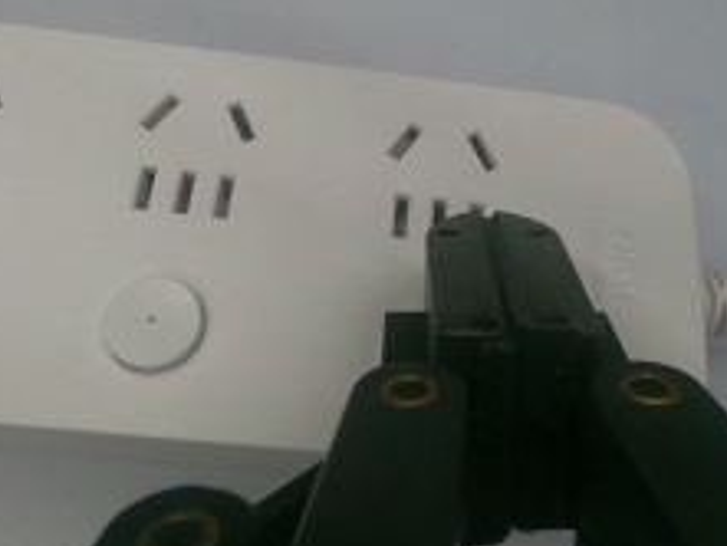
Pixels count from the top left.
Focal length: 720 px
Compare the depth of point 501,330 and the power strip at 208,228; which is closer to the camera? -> point 501,330
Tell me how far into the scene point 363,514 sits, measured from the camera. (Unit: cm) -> 5.7 centimeters
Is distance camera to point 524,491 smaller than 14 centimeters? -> yes
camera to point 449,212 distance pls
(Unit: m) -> 0.118 meters
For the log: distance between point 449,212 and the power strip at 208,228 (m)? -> 0.039 meters
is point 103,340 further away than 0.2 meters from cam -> no
